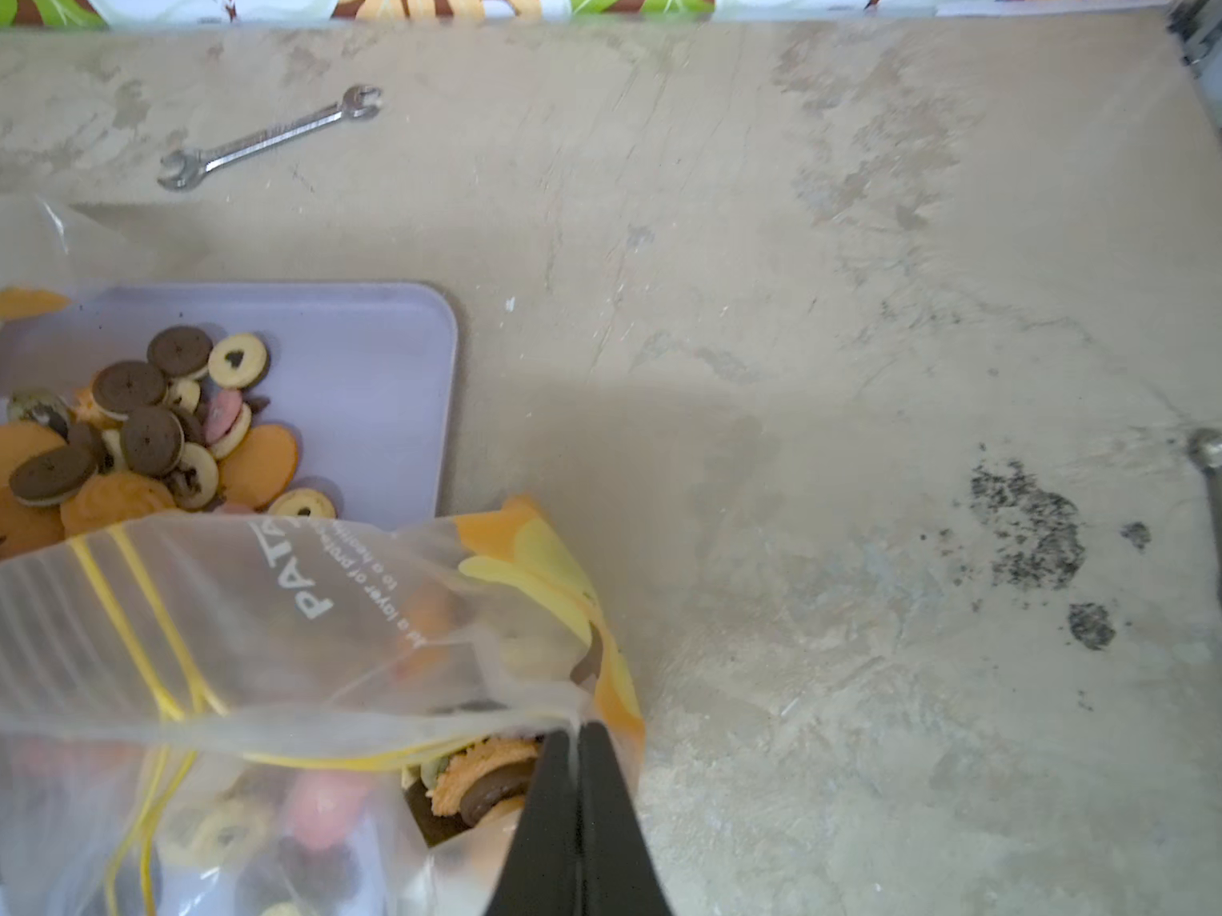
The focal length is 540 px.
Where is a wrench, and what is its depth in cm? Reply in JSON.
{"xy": [189, 165], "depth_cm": 35.6}
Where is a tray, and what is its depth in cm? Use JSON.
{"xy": [360, 342], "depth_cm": 30.0}
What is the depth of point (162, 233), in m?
0.342
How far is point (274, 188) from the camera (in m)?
0.350
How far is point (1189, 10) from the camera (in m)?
0.374
